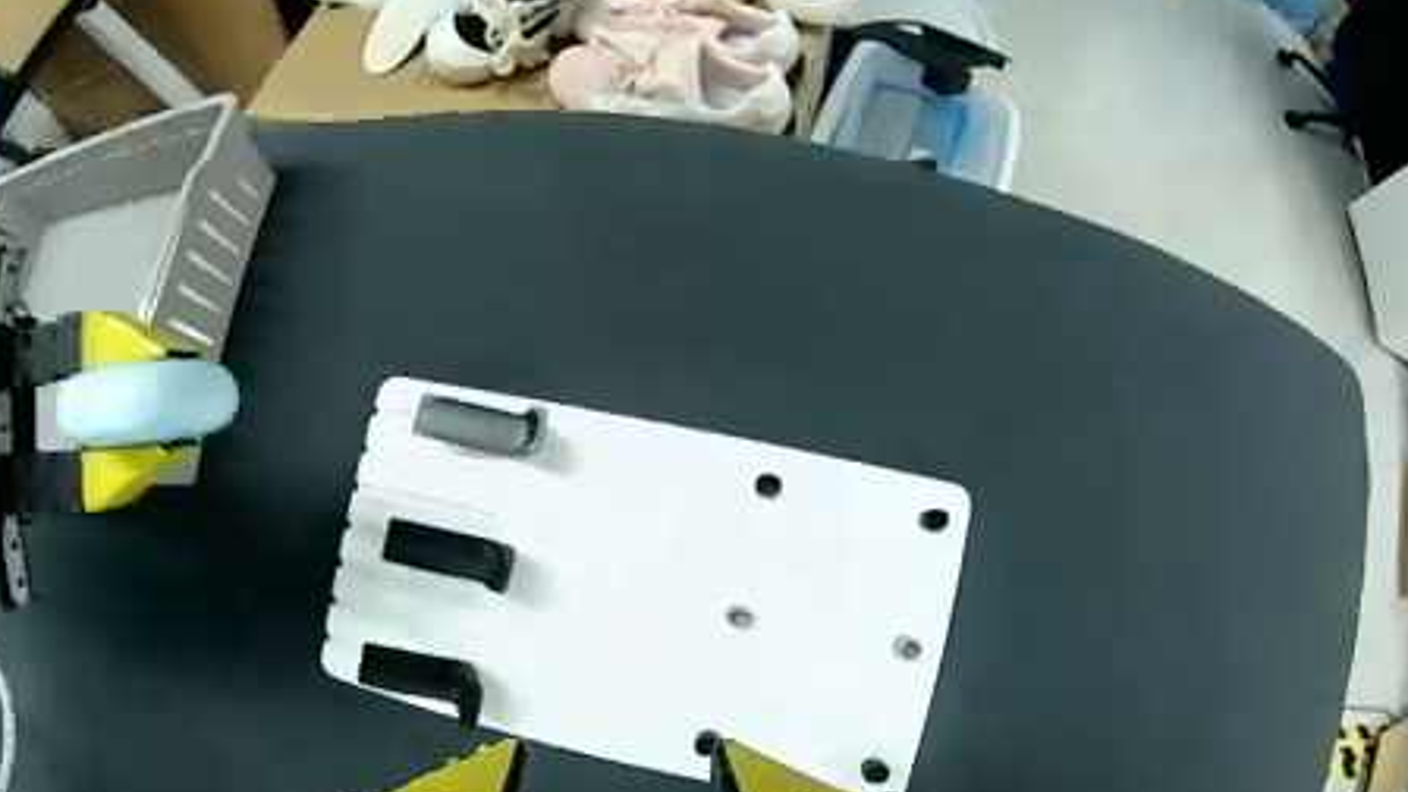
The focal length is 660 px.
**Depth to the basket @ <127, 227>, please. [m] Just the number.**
0.387

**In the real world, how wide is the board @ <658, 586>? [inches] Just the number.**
6.3

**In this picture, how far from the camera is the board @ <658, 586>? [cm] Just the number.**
29.8

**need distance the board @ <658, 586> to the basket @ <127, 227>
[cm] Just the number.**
49.1

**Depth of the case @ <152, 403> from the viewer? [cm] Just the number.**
14.5

